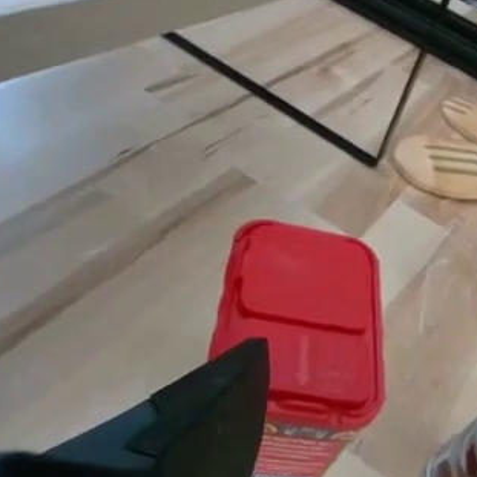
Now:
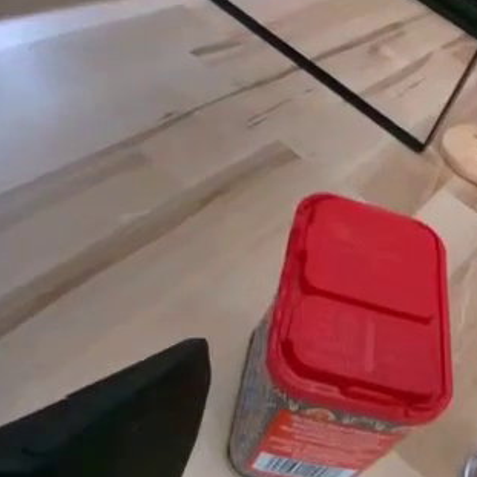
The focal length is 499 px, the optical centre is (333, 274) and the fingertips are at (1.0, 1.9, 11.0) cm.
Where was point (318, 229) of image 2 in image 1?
[253, 255]
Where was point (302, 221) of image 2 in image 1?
[239, 249]
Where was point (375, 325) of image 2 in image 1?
[309, 341]
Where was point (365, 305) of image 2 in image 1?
[300, 323]
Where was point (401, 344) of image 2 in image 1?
[334, 356]
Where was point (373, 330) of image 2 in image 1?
[307, 346]
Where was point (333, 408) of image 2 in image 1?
[274, 421]
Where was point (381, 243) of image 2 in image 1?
[316, 263]
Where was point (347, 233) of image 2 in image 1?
[281, 257]
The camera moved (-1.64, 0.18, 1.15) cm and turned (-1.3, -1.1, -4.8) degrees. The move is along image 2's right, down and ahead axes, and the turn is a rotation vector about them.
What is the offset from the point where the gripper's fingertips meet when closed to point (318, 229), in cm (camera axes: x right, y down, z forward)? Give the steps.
Match in image 1: (253, 255)
Lens distortion: small
Corrected for the turn = (253, 255) rotated by (1.3, 1.1, 4.8) degrees = (265, 238)
Disparity in x = 265 - 318 = -53 px
Pixels from centre = 265 - 333 = -68 px
Depth = (focal length * move right - pixels from centre * move ahead) / disparity = (499 * (-1.64) - (-68) * 1.15) / (-53) = (-818.36 - (-78.2)) / (-53) = -740.16 / (-53) = 14.0 cm
Right of the camera = (x - centre x) * depth / focal length = (318 - 333) * 14.0 / 499 = -0.4 cm
Down from the camera = (y - centre y) * depth / focal length = (229 - 274) * 14.0 / 499 = -1.3 cm
Offset = (right, down, depth) - fingertips = (-0.4, -1.3, 14.0) - (1.0, 1.9, 11.0) = (-1.4, -3.2, 3.0) cm
Between the fingers? no
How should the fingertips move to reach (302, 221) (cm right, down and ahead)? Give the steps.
Match in image 1: (239, 249)
Lens distortion: small
Corrected for the turn = (239, 249) rotated by (1.3, 1.1, 4.8) degrees = (252, 230)
Disparity in x = 252 - 302 = -50 px
Pixels from centre = 252 - 333 = -81 px
Depth = (focal length * move right - pixels from centre * move ahead) / disparity = (499 * (-1.64) - (-81) * 1.15) / (-50) = (-818.36 - (-93.15)) / (-50) = -725.21 / (-50) = 14.5 cm
Right of the camera = (x - centre x) * depth / focal length = (302 - 333) * 14.5 / 499 = -0.9 cm
Down from the camera = (y - centre y) * depth / focal length = (221 - 274) * 14.5 / 499 = -1.5 cm
Offset = (right, down, depth) - fingertips = (-0.9, -1.5, 14.5) - (1.0, 1.9, 11.0) = (-1.9, -3.4, 3.5) cm
Between the fingers? no
